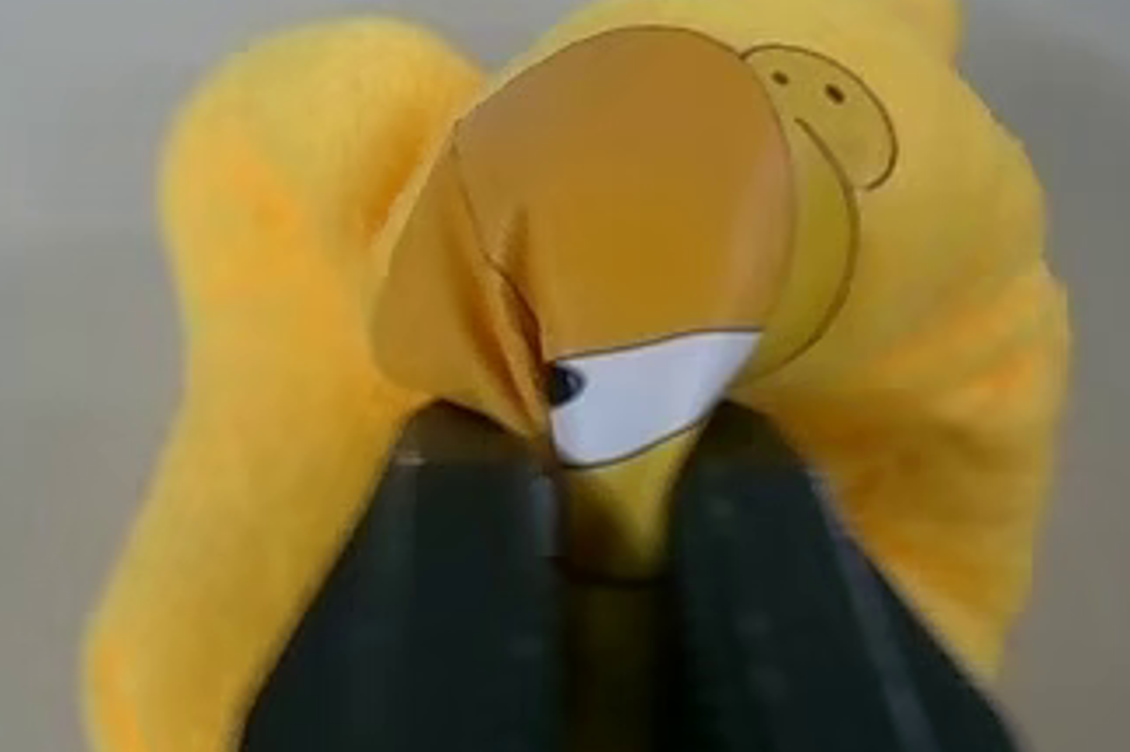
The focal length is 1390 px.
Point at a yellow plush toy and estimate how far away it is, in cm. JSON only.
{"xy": [739, 190], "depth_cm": 8.5}
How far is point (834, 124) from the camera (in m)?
0.095
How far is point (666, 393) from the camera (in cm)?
8.0
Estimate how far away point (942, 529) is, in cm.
10.9
